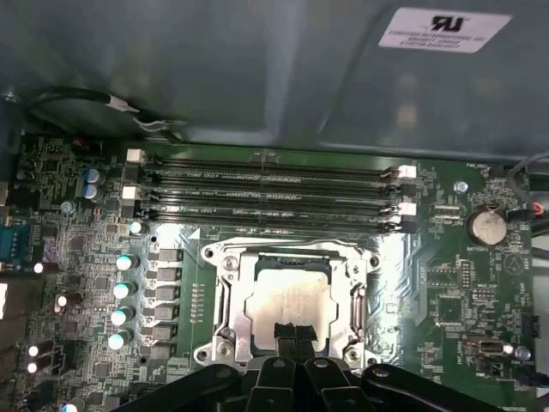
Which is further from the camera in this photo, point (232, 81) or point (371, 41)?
point (232, 81)

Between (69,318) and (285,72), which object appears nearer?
(285,72)

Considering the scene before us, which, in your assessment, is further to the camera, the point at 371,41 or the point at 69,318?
the point at 69,318

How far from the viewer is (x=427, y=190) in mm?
205

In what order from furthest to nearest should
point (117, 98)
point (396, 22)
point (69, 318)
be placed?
point (69, 318) > point (117, 98) > point (396, 22)

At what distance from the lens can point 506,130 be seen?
0.541 feet

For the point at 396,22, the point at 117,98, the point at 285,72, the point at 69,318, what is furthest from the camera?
the point at 69,318

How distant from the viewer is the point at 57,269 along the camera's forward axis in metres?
0.189

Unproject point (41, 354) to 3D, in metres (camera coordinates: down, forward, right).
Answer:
(0.076, 0.176, -0.122)

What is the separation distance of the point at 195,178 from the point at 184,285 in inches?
2.41

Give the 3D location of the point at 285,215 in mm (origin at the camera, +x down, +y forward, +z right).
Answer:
(3, 198, 6)

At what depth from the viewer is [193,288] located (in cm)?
19.2

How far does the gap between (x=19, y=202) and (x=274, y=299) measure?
0.480ft

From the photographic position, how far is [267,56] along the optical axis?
0.116 metres

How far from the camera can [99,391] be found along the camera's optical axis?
0.603 ft

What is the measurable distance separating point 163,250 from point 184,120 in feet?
0.235

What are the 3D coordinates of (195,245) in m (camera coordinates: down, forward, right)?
(0.020, 0.195, -0.046)

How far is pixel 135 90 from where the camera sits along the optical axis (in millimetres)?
149

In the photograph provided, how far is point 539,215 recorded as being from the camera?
18.6 cm

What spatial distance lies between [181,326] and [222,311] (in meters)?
0.025

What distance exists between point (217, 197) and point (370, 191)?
0.294 feet

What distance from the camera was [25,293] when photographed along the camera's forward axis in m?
0.175

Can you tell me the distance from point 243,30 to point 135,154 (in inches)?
4.15
